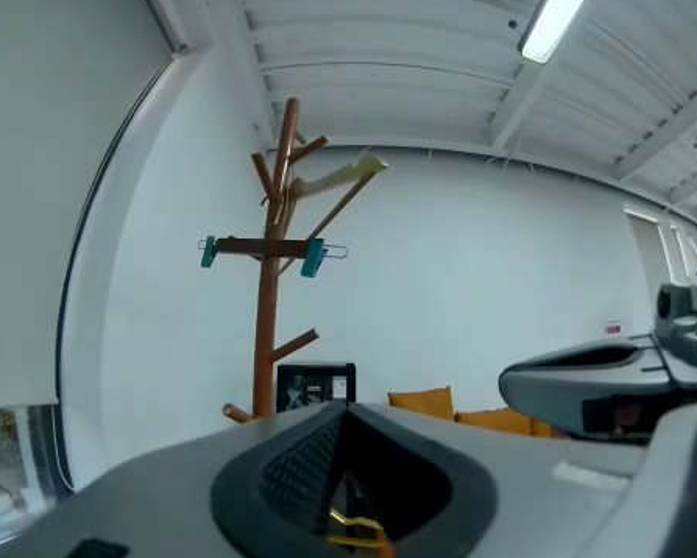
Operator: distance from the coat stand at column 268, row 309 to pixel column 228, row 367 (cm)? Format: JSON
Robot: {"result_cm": 106.7}
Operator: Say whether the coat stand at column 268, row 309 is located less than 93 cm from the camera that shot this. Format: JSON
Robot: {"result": true}
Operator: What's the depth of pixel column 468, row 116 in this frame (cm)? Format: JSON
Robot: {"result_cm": 165.2}
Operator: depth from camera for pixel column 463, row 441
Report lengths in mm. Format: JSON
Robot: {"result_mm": 61}
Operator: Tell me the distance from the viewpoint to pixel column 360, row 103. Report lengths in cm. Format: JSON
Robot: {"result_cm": 161.4}
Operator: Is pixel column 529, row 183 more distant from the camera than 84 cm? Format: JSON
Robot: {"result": true}
